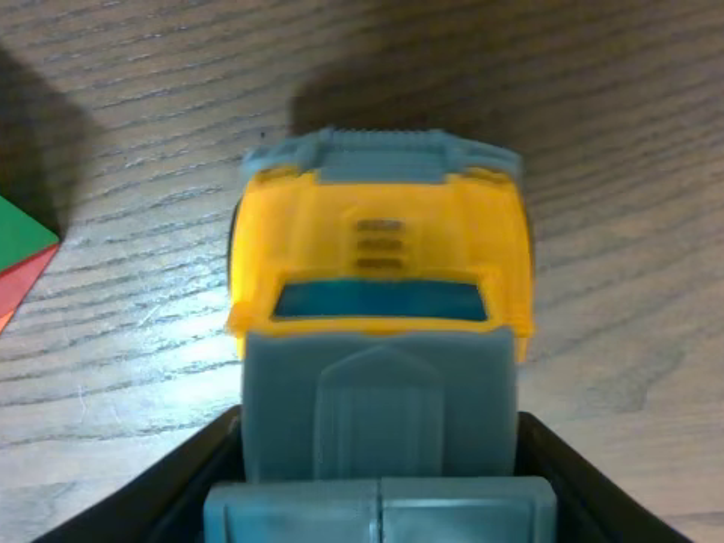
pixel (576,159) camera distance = 12 centimeters
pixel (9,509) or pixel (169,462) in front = pixel (169,462)
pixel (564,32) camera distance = 11 centimeters
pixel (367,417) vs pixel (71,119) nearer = pixel (367,417)
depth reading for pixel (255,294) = 8 centimeters
